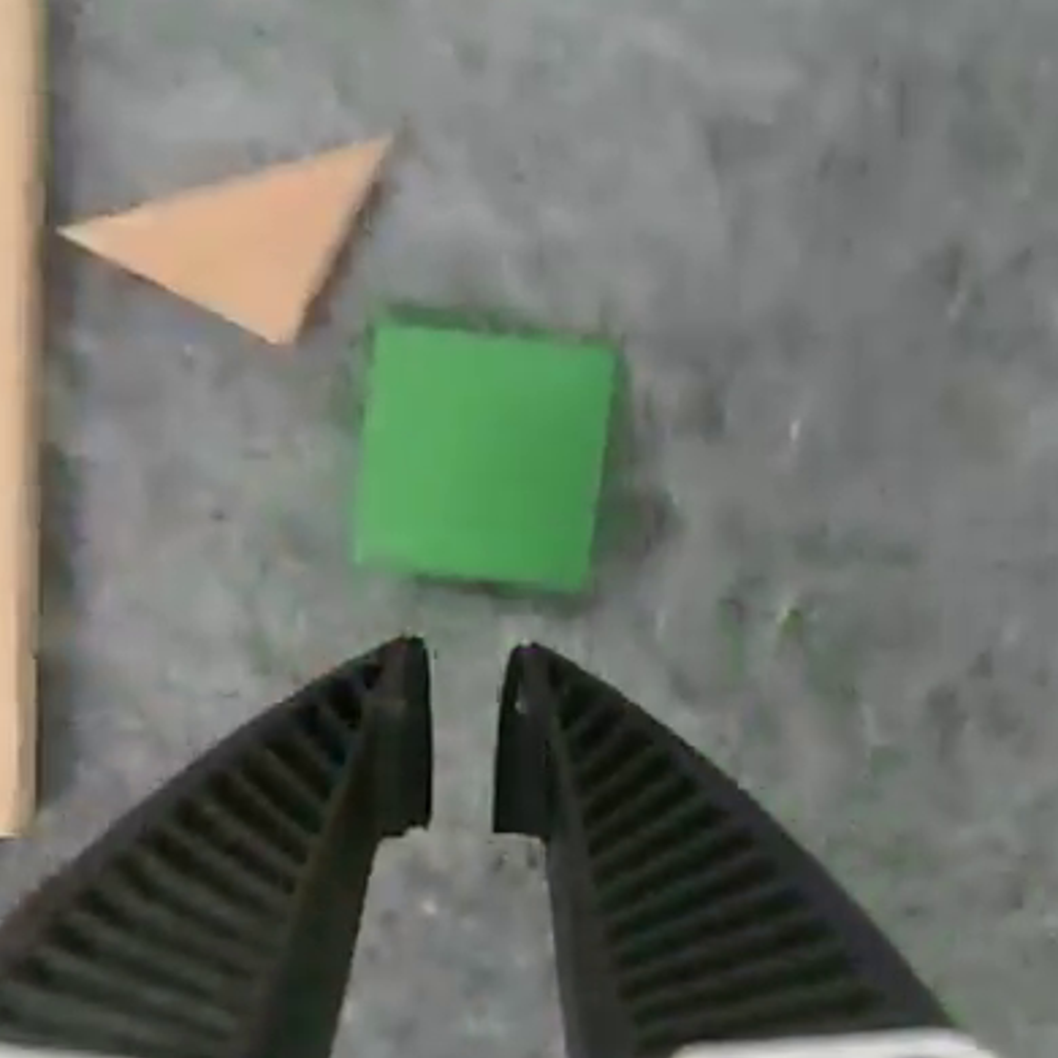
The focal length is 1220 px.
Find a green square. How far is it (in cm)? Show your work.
Position in the image: (486, 451)
Opposite edges: (468, 580), (499, 333)
Span in the image = sqrt((499 - 468)^2 + (580 - 333)^2) = 249 px
Actual span: about 3.7 cm
Depth = focal length * actual span / span in the image = 1220 * 3.7 / 249 = 18.1 cm
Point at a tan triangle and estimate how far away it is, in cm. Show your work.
Position in the image: (242, 234)
Opposite edges: (225, 181), (271, 343)
Span in the image = sqrt((271 - 225)^2 + (343 - 181)^2) = 168 px
Actual span: about 2.4 cm
Depth = focal length * actual span / span in the image = 1220 * 2.4 / 168 = 17.4 cm
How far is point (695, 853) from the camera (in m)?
0.10
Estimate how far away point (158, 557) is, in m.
0.18
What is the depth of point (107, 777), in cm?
17.9
